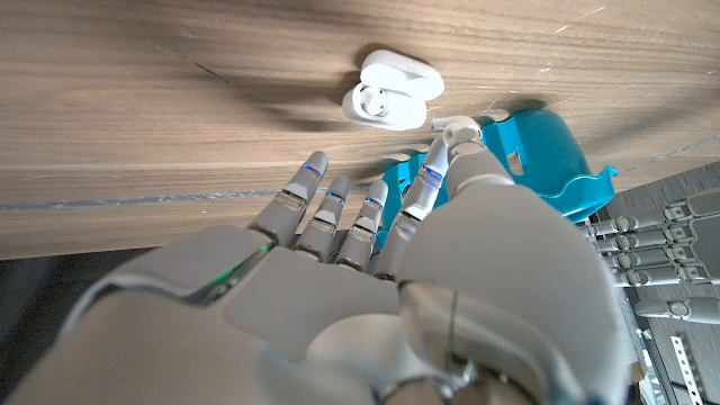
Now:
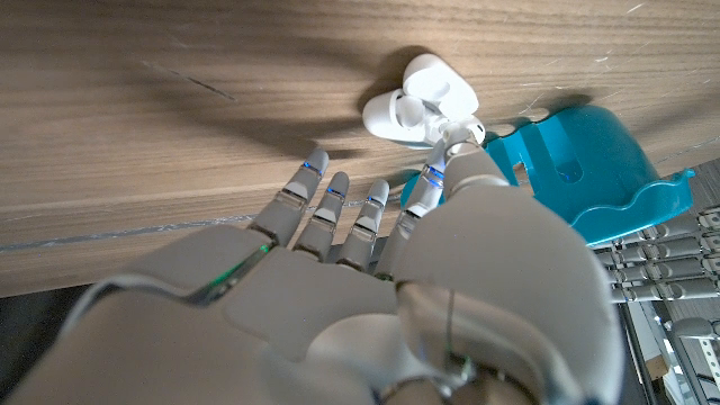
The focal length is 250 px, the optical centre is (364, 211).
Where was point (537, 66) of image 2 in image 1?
[488, 72]
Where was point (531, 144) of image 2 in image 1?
[491, 141]
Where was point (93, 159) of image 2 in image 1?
[108, 126]
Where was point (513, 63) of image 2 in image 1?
[467, 68]
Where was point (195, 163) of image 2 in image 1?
[194, 137]
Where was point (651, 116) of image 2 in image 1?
[607, 124]
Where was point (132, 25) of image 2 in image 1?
[151, 18]
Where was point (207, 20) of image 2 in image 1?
[209, 18]
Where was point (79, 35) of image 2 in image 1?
[109, 23]
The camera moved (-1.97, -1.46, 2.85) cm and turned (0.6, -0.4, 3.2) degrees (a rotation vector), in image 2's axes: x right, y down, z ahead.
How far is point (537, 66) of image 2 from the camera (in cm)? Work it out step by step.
In image 1: (488, 72)
Lens distortion: small, but non-square pixels can throw off triangulation
Estimated depth ≈ 15.4 cm
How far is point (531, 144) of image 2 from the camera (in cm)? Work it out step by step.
In image 1: (491, 141)
Lens distortion: small
Without the rotation = (491, 141) rotated by (-0.6, 0.4, -3.2) degrees = (489, 137)
Shift in x = 489 − 531 = -42 px
Pixels from centre = 489 − 364 = 125 px
Depth = (focal length × move right − pixels from centre × move ahead) / shift = (250 × (-1.97) − 125 × 2.85) / (-42) = (-492.5 − 356.25) / (-42) = -848.75 / (-42) = 20.2 cm
